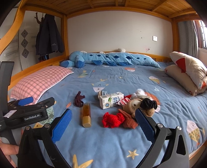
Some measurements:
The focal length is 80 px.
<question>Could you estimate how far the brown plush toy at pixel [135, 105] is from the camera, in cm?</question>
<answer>27.5</answer>
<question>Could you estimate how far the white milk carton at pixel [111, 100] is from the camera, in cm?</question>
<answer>35.1</answer>
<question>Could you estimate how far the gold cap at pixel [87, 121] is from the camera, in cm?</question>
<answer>25.9</answer>
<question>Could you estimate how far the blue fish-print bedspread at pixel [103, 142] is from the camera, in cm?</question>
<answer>21.0</answer>
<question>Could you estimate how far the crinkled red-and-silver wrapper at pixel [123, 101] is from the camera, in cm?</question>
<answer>35.1</answer>
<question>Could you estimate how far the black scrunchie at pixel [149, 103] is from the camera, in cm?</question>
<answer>23.3</answer>
